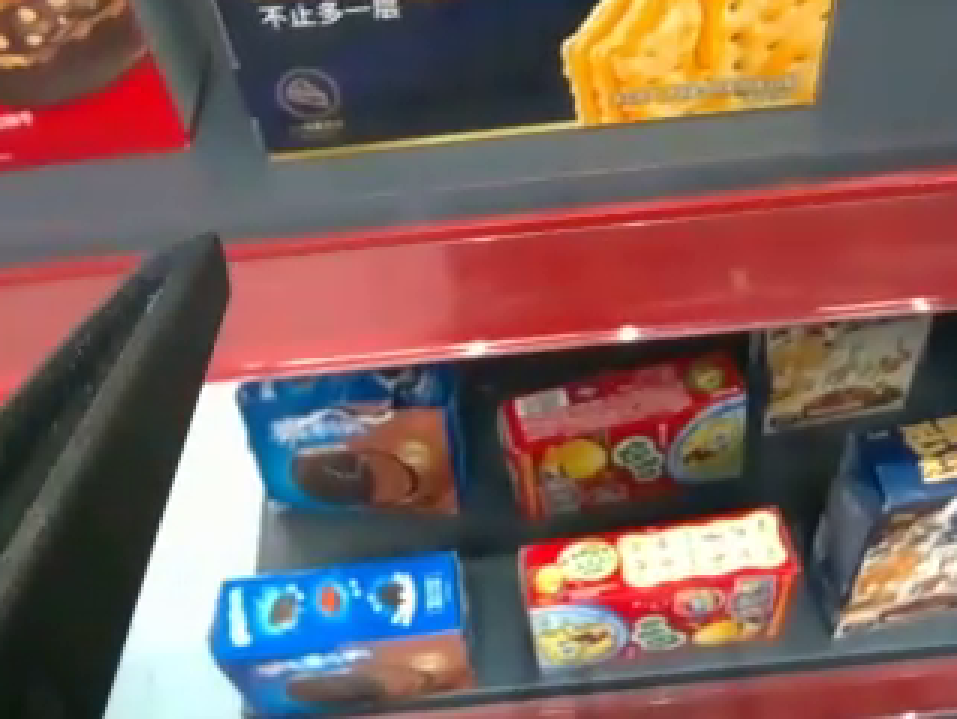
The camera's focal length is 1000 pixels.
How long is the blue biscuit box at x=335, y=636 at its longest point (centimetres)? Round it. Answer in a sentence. It's about 13 centimetres long.
